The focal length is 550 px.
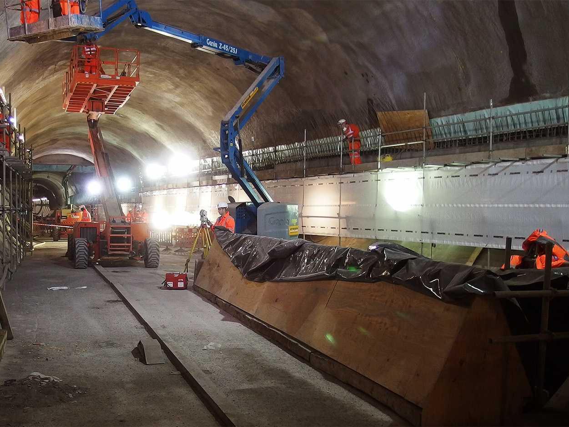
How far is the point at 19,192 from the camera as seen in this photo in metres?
23.3

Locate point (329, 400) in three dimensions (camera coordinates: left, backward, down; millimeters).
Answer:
(-420, -5223, 1746)

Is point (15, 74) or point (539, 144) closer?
point (539, 144)

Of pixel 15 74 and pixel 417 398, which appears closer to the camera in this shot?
pixel 417 398

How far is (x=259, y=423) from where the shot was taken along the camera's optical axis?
4592 millimetres

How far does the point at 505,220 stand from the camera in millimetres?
11439

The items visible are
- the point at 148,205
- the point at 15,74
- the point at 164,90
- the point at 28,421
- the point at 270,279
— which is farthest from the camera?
the point at 148,205

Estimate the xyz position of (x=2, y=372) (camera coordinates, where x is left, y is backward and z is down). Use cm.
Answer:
(301, -569, 170)

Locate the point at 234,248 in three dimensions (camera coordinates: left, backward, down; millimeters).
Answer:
(932, -10114, 638)

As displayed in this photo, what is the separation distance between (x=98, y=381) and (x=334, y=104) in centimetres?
1263

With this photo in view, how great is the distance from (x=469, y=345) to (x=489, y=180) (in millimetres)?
7801

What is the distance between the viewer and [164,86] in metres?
22.0

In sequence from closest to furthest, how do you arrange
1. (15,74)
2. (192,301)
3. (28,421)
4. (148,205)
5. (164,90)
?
(28,421) → (192,301) → (15,74) → (164,90) → (148,205)

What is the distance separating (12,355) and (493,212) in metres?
9.33

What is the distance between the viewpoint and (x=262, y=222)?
1441cm

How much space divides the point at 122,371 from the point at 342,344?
2.41 metres

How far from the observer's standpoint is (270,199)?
15.8 meters

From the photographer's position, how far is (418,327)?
511 cm

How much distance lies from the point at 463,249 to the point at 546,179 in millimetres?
3044

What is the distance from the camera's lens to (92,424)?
14.7 feet

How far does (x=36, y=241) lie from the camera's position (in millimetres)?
27740

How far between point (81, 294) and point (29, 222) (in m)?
14.1

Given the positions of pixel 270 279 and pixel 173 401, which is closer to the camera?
pixel 173 401
